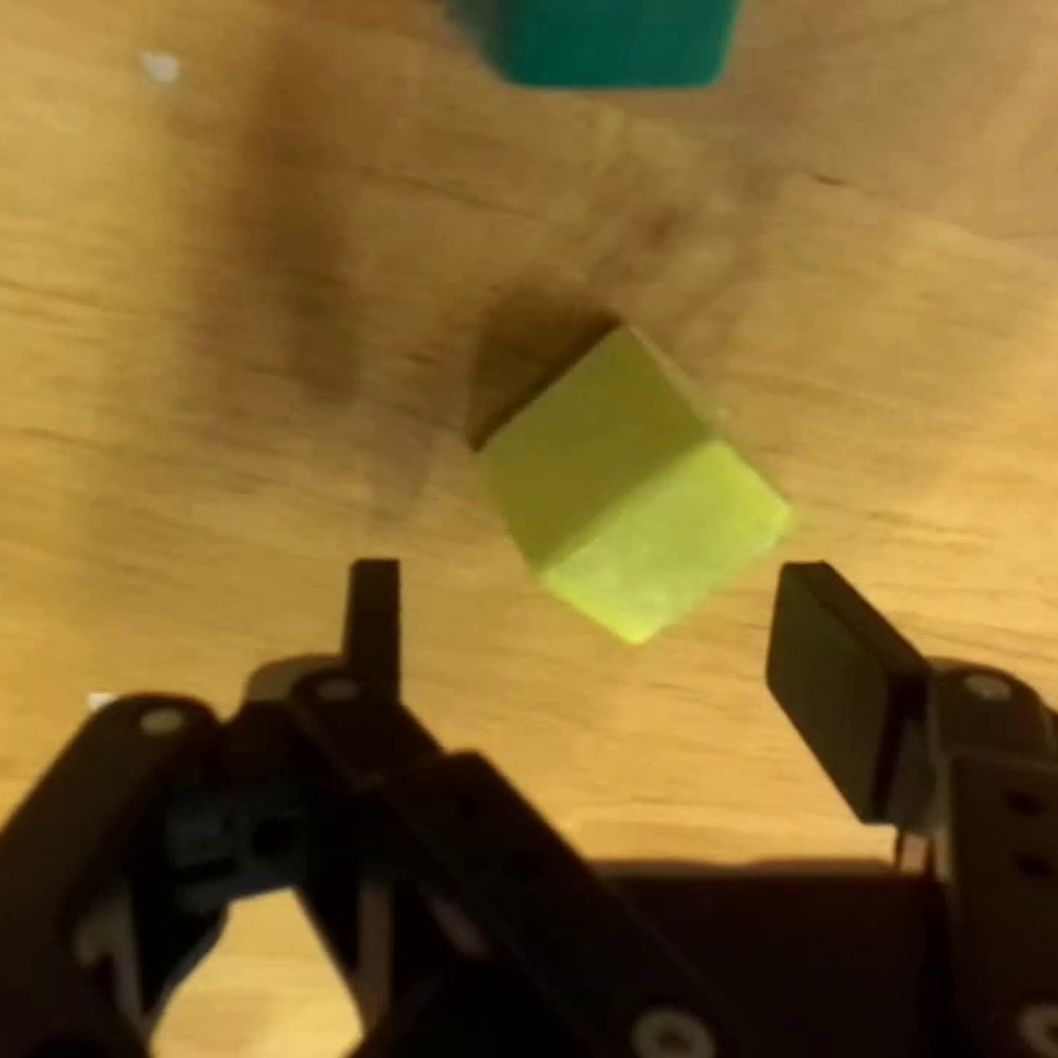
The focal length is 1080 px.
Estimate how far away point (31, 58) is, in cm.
13.3
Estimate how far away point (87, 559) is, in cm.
18.4
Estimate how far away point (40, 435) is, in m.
0.167
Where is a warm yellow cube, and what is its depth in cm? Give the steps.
Pixel: (638, 509)
Endpoints: (544, 391), (705, 594)
Size in the image = √((705 - 544)² + (594 - 391)²) = 259 px
Real size ≈ 4.0 cm
Depth = focal length × real size / size in the image = 1080 × 4.0 / 259 = 16.7 cm
